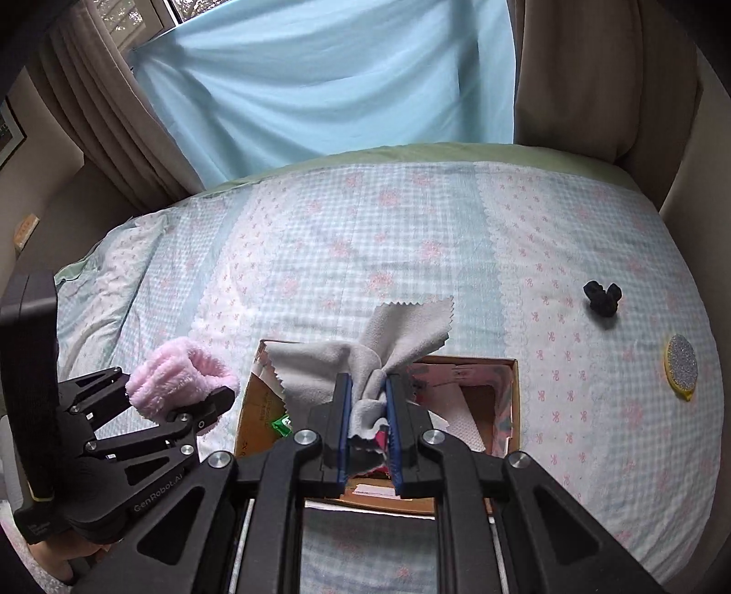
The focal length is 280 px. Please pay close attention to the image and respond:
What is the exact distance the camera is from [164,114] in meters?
0.669

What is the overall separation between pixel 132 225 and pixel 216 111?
0.503m

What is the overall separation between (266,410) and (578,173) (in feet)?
2.580

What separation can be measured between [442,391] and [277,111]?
37.07 inches

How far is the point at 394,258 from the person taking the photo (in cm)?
46.4

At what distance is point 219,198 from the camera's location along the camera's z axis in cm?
72.3

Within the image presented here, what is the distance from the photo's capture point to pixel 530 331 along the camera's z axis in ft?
1.153

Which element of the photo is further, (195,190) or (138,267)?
(195,190)

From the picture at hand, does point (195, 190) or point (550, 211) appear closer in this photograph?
point (550, 211)

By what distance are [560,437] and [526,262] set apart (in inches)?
10.71

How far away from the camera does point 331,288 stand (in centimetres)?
47.0

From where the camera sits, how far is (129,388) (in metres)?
0.132

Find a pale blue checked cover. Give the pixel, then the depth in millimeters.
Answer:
(366, 238), 500 millimeters

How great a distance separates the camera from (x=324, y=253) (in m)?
0.510

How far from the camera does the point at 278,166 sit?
0.930 metres

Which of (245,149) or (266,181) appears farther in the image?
(245,149)

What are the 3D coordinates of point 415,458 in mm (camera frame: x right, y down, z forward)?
(15, 43, 72)

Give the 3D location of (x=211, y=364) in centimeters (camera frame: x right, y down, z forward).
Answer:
(-10.5, 3.7, 17.1)

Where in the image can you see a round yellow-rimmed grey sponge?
(682, 373)
